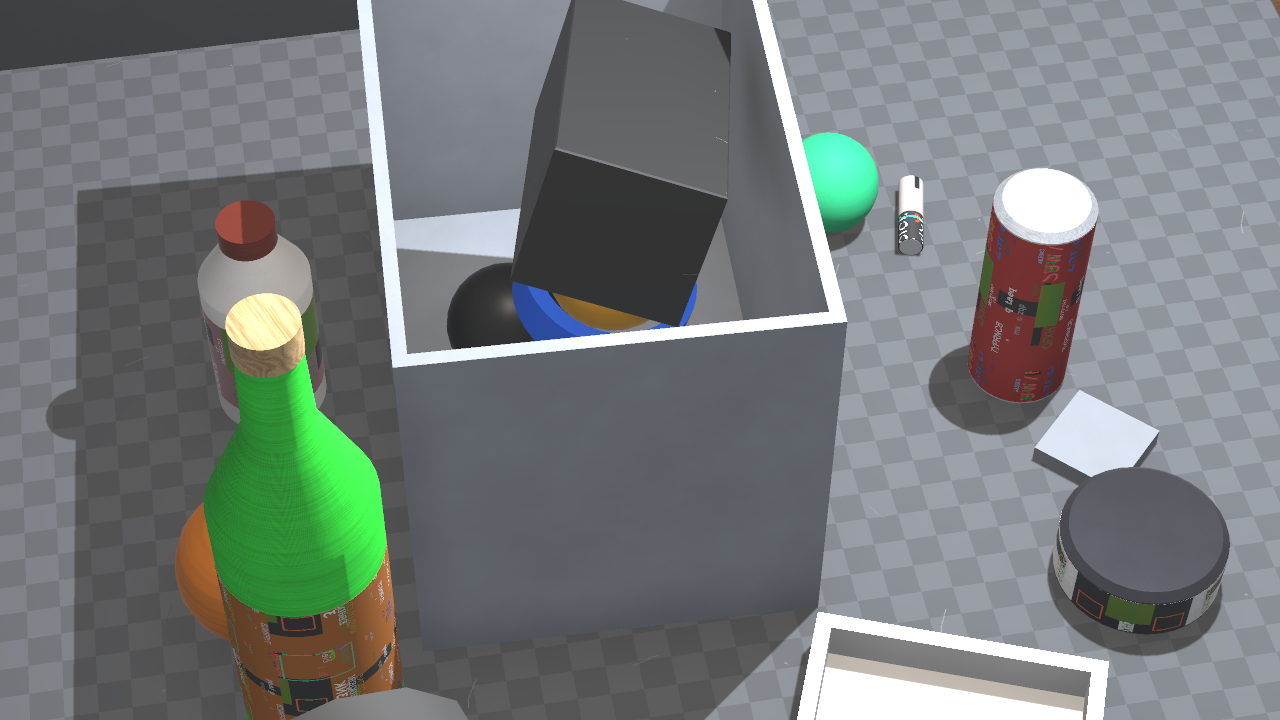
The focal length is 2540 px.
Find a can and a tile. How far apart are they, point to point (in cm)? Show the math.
Can: at (1031, 284), depth ≈ 129.4 cm
Tile: at (1094, 439), depth ≈ 134.4 cm
Difference in the image plane ≈ 9.0 cm
Depth difference = 134.4 − 129.4 = 5.0 cm
Straight-line distance = √(difference in the image plane² + depth difference²) = √(9.0² + 5.0²) = 10.3 cm
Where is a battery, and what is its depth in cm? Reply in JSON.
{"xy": [910, 215], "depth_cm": 144.1}
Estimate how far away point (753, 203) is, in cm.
131.9
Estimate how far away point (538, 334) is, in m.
1.311
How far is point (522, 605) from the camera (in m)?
1.248
